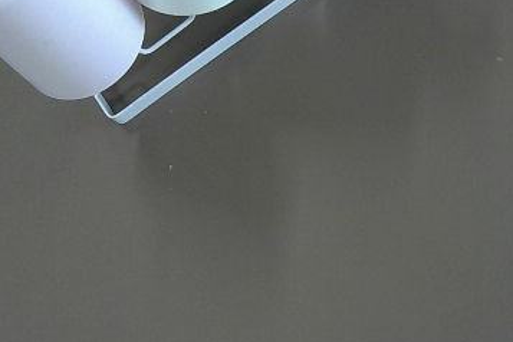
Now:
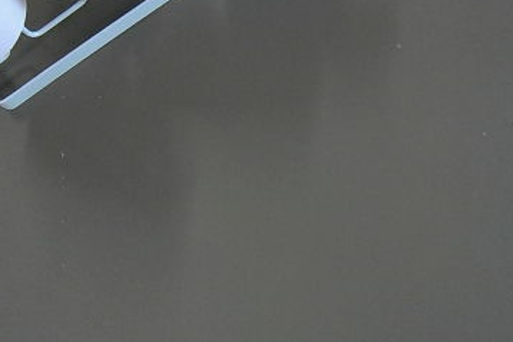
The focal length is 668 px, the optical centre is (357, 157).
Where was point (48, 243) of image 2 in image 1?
[157, 252]
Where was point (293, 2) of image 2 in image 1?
[393, 17]
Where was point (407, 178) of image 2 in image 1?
[509, 193]
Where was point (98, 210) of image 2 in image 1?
[204, 220]
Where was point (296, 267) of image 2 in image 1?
[397, 281]
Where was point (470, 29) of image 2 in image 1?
out of view
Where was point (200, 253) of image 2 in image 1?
[302, 264]
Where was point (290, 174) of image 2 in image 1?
[390, 188]
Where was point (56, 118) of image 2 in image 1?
[165, 131]
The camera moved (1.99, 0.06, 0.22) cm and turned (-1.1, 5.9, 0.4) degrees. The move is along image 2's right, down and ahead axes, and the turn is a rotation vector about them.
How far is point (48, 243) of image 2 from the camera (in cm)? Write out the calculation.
In image 1: (157, 252)
Lens distortion: small
Without the rotation = (157, 252) rotated by (1.1, -5.9, -0.4) degrees = (81, 244)
Shift in x = 81 - 48 = 33 px
Pixels from centre = 81 - 357 = -276 px
Depth = (focal length * move right - pixels from centre * move ahead) / shift = (668 * 1.99 - (-276) * 0.22) / 33 = (1329.32 - (-60.72)) / 33 = 1390.04 / 33 = 42.1 cm
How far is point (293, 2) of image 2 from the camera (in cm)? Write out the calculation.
In image 1: (393, 17)
Lens distortion: small
Without the rotation = (393, 17) rotated by (1.1, -5.9, -0.4) degrees = (323, 4)
Shift in x = 323 - 293 = 30 px
Pixels from centre = 323 - 357 = -34 px
Depth = (focal length * move right - pixels from centre * move ahead) / shift = (668 * 1.99 - (-34) * 0.22) / 30 = (1329.32 - (-7.48)) / 30 = 1336.8 / 30 = 44.6 cm
